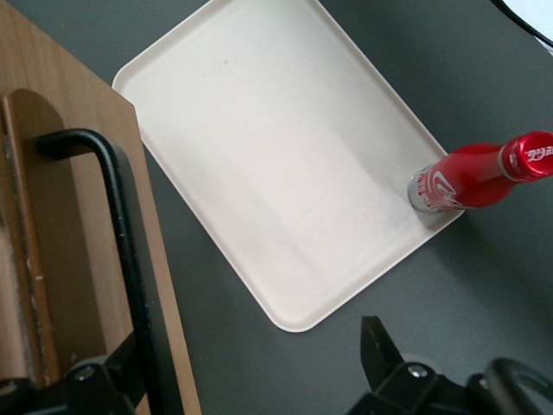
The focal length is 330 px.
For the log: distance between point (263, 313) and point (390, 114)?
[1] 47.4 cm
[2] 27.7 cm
2
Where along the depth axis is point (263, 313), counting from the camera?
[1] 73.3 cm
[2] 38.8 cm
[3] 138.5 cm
2
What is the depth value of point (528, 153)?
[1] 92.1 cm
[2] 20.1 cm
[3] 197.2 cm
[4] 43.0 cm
2
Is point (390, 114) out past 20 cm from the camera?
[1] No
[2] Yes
2
